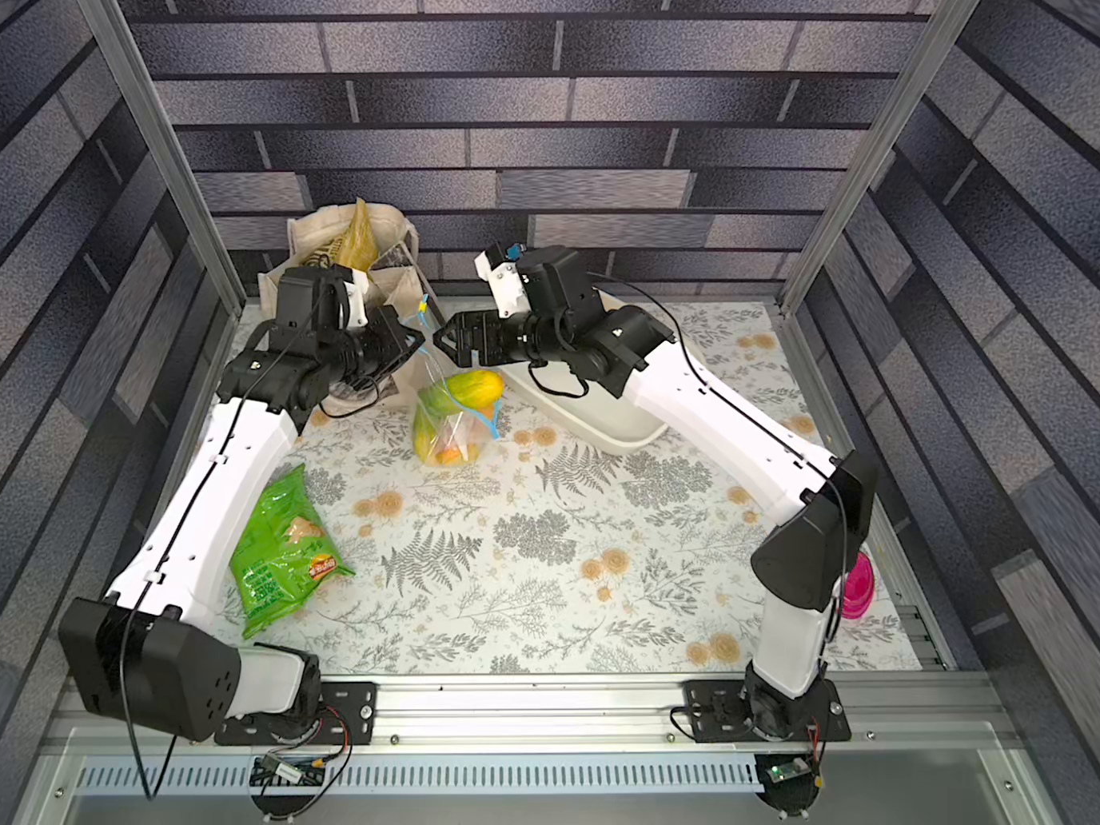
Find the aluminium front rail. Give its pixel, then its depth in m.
(930, 751), 0.763 m
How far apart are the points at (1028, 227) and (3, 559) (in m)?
1.29
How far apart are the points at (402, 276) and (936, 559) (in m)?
0.91
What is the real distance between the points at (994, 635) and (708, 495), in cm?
38.7
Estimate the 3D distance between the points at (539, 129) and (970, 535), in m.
0.88
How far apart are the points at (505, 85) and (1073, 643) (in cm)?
103.3
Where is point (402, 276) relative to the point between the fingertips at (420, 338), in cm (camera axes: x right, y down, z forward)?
-3.8, -9.5, 9.6
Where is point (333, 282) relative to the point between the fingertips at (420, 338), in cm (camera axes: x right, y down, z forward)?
-6.8, -5.2, -18.2
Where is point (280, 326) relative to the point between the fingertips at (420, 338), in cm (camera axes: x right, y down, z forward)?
-11.7, -0.7, -19.5
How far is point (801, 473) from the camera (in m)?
0.48
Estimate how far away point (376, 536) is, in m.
0.91
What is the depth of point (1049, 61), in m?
0.69
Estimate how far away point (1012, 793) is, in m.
0.70
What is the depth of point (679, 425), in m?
0.54
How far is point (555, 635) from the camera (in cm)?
82.1
